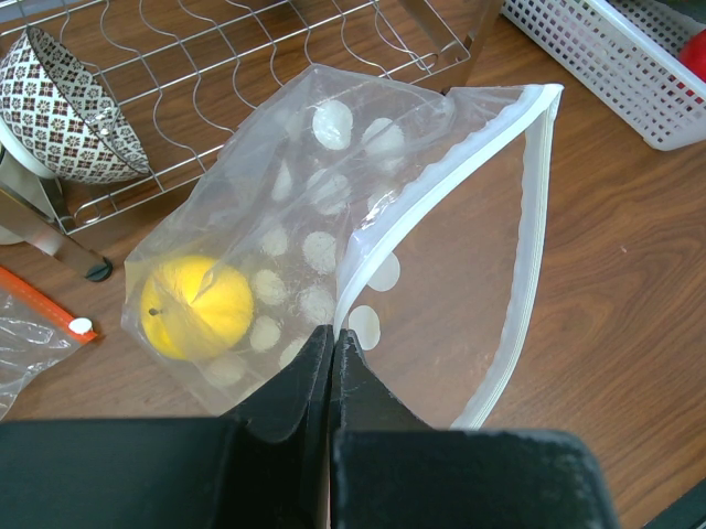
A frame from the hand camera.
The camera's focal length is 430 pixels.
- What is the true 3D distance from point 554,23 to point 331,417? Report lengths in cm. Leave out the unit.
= 51.4
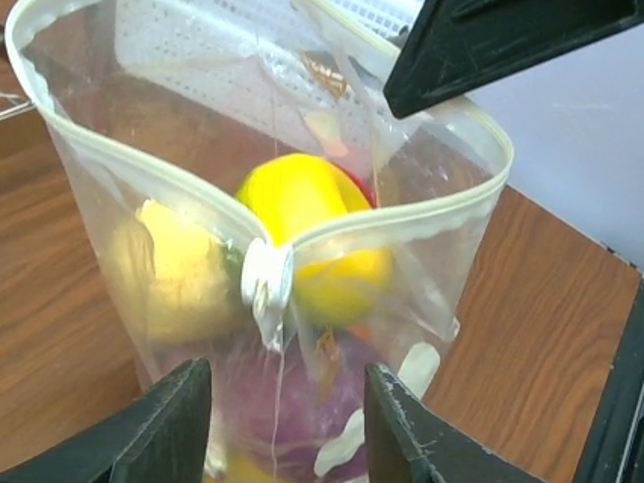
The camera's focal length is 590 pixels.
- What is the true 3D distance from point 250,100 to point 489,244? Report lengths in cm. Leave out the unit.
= 35.3
